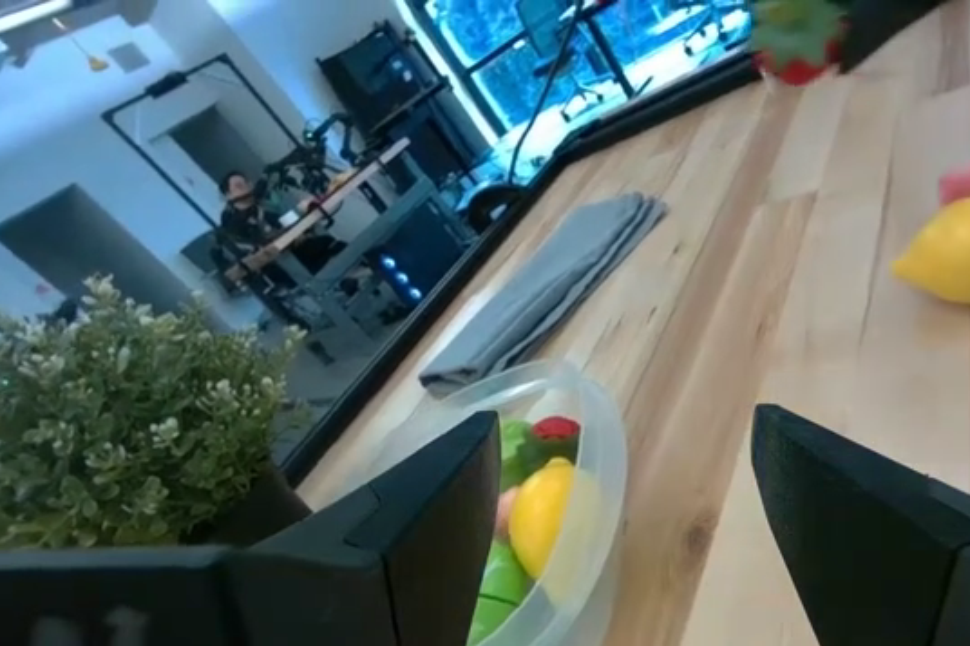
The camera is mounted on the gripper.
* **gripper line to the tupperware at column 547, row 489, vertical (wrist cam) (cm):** down: 9.0
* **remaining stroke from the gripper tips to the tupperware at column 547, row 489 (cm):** 11.0
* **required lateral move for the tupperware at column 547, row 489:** left
